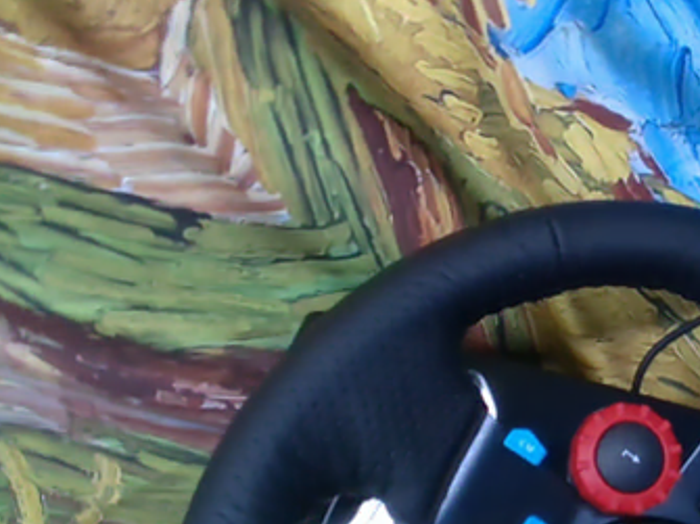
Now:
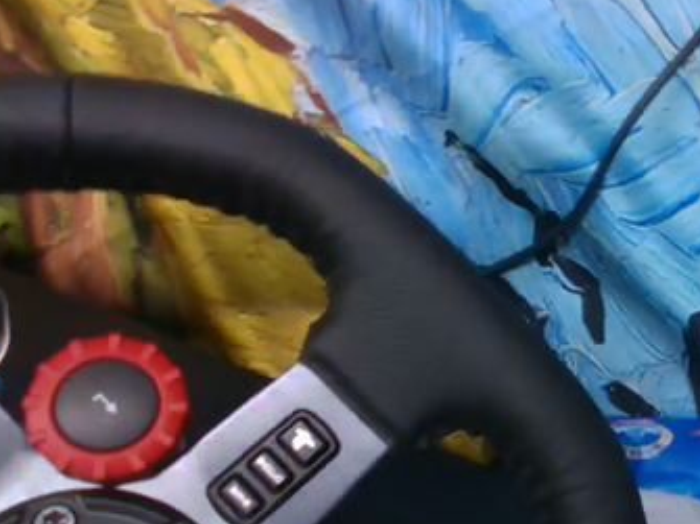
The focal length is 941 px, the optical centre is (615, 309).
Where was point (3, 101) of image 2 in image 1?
[522, 241]
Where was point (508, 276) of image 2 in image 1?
out of view
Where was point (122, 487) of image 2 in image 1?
[649, 514]
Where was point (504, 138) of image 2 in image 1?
out of view
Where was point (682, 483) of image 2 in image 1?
out of view
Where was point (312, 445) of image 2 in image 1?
out of view
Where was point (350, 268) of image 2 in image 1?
out of view
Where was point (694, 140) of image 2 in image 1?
out of view
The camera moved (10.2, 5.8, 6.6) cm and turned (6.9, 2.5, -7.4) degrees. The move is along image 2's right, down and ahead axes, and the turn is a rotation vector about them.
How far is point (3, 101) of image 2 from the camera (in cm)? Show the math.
Match in image 1: (522, 241)
Lens distortion: small
Without the rotation = (522, 241) rotated by (-6.9, -2.5, 7.4) degrees = (483, 340)
Shift in x = 483 − 3 = 480 px
Pixels from centre = 483 − 615 = -132 px
Depth = (focal length × move right − pixels from centre × move ahead) ÷ shift = (941 × 10.2 − (-132) × 6.6) ÷ 480 = (9598.2 − (-871.2)) ÷ 480 = 10469.4 ÷ 480 = 21.8 cm
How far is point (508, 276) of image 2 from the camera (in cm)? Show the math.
Match in image 1: out of view, so can't triangulate
Estimated depth ≈ 35.0 cm
